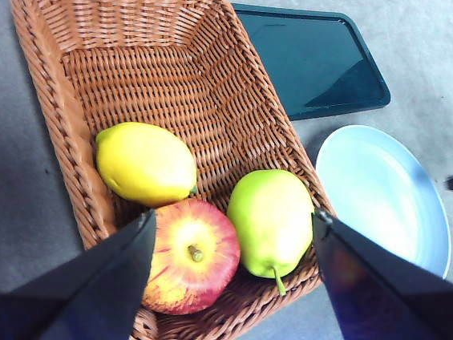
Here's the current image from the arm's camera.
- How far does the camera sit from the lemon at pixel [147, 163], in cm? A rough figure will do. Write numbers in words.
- twenty-five centimetres
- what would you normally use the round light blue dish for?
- serving or holding food
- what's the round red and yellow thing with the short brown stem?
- It's an apple.
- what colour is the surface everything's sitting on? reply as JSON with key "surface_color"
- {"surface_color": "grey"}
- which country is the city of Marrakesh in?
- Marrakesh is in Morocco.
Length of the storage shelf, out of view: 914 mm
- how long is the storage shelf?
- 914 mm
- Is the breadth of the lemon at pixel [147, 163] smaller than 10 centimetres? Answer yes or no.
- yes
